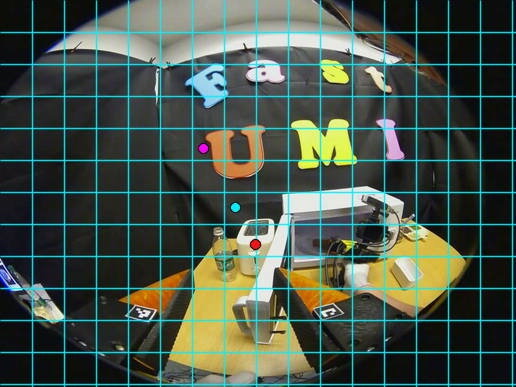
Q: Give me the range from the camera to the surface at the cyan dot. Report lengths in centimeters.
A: Around 85.0 centimeters
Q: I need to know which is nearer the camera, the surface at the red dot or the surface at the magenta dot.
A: The surface at the red dot
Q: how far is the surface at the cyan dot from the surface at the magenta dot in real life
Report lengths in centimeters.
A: Around 37.6 centimeters
